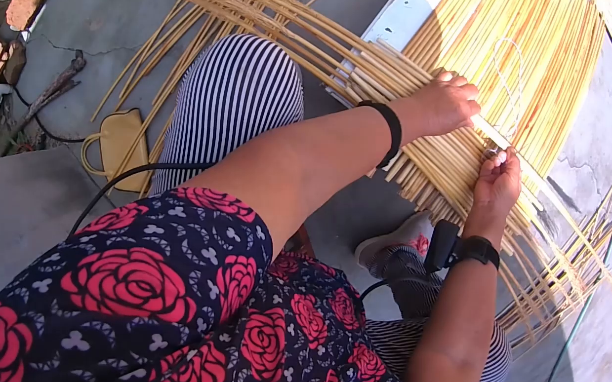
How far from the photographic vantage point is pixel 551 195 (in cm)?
42.6

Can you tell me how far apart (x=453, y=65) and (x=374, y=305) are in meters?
0.67

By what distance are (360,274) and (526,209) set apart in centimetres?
45.8

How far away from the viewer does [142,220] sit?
0.13 metres

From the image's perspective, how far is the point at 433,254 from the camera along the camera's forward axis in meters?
0.38

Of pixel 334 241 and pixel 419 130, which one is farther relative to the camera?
pixel 334 241

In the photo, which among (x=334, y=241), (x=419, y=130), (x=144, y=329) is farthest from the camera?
(x=334, y=241)

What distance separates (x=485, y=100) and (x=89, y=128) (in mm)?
947

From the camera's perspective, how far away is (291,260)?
0.34m

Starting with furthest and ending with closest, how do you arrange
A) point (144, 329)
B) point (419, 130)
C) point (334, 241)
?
point (334, 241)
point (419, 130)
point (144, 329)

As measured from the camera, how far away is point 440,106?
36.4 cm

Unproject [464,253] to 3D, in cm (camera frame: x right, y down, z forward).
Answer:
(21.4, 8.2, 36.2)

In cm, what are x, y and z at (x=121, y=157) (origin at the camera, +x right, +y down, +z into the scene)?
(-46.1, -8.6, 66.3)

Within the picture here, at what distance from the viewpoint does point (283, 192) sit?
0.21 metres

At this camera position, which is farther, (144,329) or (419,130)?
(419,130)

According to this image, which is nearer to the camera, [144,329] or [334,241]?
[144,329]

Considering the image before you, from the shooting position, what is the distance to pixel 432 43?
1.339ft

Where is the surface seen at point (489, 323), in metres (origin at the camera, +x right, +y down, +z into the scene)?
(0.230, 0.160, 0.298)

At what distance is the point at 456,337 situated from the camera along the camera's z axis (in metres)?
0.29

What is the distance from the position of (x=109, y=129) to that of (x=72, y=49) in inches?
12.32

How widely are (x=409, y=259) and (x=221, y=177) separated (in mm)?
530

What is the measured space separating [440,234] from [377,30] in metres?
0.31

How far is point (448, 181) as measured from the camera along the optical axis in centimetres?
44.3
